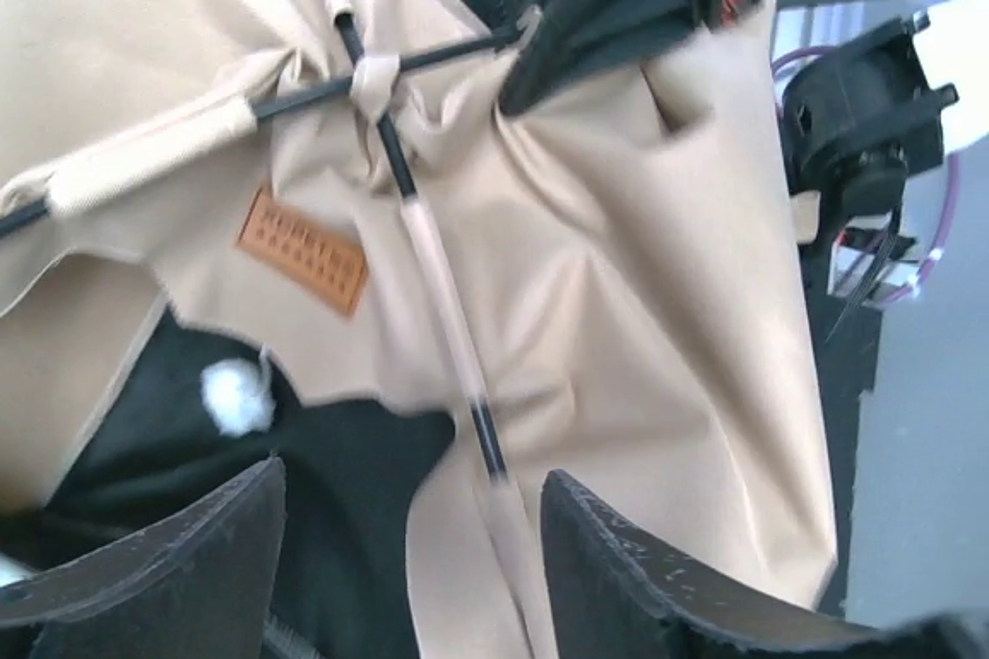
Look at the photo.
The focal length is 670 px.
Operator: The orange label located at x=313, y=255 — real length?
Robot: Approx. 56mm.
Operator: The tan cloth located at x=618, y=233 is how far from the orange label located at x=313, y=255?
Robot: Approx. 120mm.
